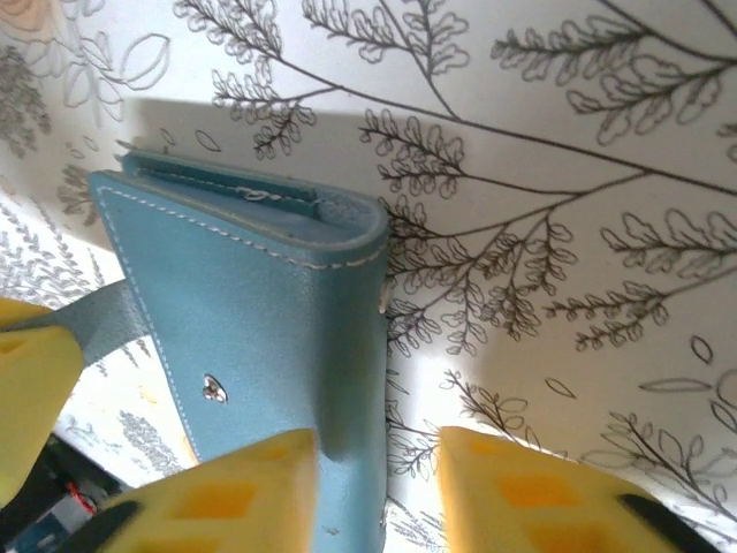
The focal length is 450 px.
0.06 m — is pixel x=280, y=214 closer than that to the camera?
no
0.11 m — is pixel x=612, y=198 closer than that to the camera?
yes
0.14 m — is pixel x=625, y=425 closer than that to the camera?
yes
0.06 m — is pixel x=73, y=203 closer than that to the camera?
no
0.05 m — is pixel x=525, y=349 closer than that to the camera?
no
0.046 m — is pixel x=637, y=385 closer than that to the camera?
no
